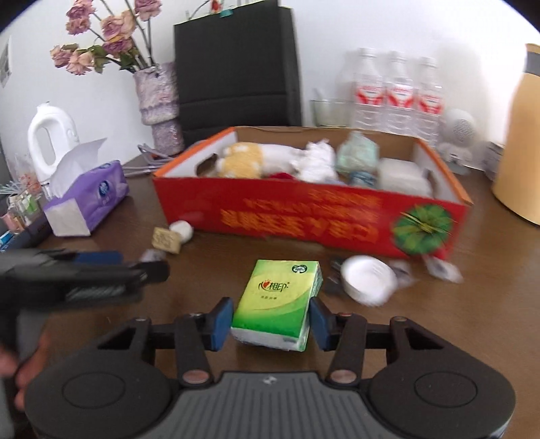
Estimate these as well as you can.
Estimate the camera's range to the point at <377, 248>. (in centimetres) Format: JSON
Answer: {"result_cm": 22.7}
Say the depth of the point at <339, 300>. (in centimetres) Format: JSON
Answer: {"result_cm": 19.7}
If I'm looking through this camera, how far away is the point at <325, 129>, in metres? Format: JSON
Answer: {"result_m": 0.377}
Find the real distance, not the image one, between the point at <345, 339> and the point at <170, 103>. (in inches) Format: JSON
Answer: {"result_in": 24.0}
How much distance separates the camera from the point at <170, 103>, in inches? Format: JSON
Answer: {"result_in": 19.4}
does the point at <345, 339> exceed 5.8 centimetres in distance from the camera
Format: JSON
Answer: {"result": true}
